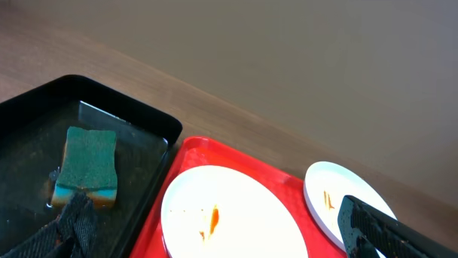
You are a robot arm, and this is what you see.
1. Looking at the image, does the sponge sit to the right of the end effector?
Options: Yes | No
No
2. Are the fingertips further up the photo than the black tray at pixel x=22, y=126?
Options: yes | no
no
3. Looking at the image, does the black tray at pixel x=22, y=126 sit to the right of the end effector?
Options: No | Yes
No
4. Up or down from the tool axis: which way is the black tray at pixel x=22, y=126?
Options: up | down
down
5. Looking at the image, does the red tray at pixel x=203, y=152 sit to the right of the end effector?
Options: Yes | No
No
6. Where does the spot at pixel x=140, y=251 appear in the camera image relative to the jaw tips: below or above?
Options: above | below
below
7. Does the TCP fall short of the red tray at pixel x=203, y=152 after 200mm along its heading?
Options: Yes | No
Yes
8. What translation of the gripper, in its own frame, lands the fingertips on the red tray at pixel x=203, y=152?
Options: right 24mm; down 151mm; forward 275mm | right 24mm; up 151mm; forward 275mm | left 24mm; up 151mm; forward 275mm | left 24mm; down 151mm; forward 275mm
left 24mm; down 151mm; forward 275mm
